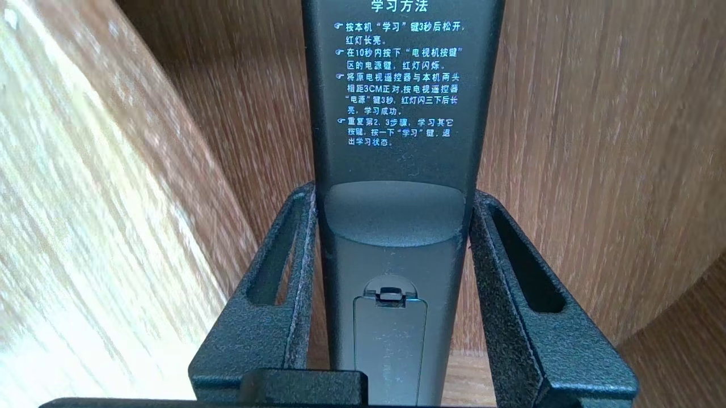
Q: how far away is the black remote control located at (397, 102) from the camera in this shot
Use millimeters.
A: 89 mm
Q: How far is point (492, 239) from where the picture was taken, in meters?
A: 0.093 m
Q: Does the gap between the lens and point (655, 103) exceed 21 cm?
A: nope
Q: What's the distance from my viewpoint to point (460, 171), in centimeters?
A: 9.6 cm
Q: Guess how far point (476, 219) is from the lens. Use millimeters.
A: 105 mm
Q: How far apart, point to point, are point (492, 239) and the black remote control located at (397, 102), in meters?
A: 0.042 m
